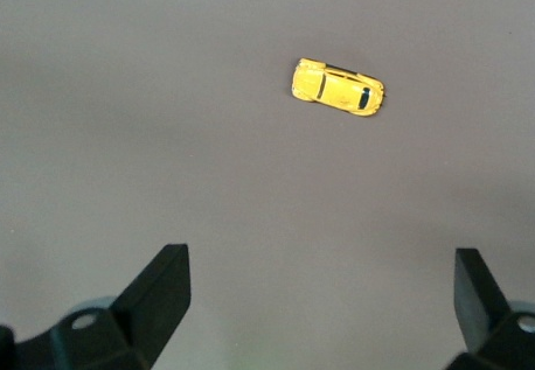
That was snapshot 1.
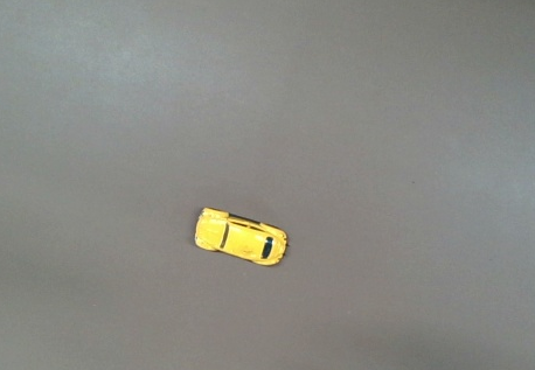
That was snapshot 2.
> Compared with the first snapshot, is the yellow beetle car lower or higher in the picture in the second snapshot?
Lower.
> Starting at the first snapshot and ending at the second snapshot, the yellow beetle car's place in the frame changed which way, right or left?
Left.
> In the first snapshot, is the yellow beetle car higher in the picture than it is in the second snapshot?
Yes.
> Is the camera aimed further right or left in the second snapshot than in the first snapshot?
Right.
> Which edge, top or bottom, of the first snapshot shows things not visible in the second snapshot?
Bottom.
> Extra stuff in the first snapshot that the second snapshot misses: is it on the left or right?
Left.
